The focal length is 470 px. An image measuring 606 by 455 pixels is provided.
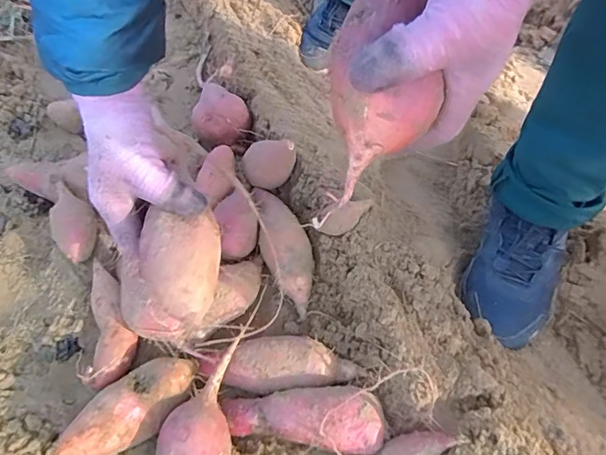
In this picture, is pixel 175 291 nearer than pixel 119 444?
Yes

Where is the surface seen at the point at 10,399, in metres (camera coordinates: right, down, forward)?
(-0.253, 0.148, 0.403)

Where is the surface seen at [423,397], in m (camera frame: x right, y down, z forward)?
(0.101, 0.142, 0.399)

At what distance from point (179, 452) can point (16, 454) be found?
0.14m

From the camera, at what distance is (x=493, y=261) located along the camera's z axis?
51.5 centimetres

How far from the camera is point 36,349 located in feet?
1.44

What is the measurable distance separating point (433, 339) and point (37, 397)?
358 millimetres

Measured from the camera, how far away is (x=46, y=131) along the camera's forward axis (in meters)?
0.65

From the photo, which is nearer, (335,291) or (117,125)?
(117,125)

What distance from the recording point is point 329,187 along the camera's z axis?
0.54m

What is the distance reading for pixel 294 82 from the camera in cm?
67.4

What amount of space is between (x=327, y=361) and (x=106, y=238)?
278 millimetres

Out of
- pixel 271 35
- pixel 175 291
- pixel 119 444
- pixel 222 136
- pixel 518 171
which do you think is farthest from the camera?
pixel 271 35

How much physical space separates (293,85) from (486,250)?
341mm

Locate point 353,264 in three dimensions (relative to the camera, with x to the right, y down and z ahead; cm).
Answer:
(5.1, 3.8, 48.2)

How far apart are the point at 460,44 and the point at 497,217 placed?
327mm

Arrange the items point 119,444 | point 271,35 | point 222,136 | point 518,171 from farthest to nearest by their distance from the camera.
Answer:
1. point 271,35
2. point 222,136
3. point 518,171
4. point 119,444

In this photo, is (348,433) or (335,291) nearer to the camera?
(348,433)

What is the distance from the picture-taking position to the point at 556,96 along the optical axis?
0.42 meters

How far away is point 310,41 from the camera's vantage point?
812mm

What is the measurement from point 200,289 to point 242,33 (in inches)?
20.28

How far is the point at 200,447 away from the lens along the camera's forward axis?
36.1 cm

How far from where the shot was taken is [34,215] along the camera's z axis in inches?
21.73
